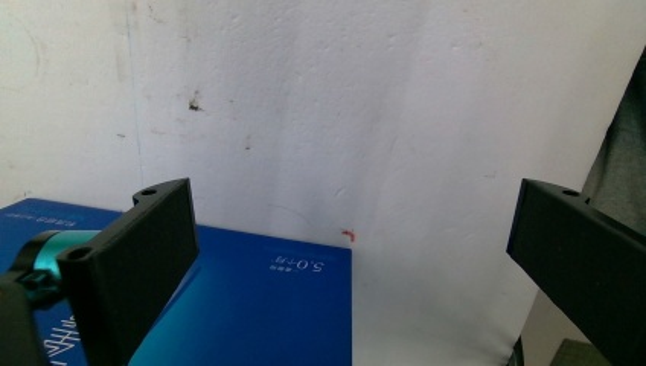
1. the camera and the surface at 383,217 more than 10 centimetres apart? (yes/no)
Yes.
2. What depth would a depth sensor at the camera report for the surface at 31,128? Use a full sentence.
From the viewpoint of this photo, the surface at 31,128 is 22.5 centimetres away.
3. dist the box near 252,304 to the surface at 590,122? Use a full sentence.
In the real scene, the box near 252,304 and the surface at 590,122 are separated by 22.6 centimetres, point to point.
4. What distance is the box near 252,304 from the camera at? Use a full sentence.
The distance between the lens and the box near 252,304 is 17.5 centimetres.
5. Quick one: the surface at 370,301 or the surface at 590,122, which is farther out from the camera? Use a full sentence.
Measured from the camera, the farther of the surface at 590,122 and the surface at 370,301 is the surface at 370,301.
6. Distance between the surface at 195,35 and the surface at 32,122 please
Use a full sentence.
The distance separating the surface at 195,35 and the surface at 32,122 is roughly 13.3 centimetres.
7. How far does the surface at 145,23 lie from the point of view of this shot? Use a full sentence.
The distance from the camera to the surface at 145,23 is 19.7 centimetres.
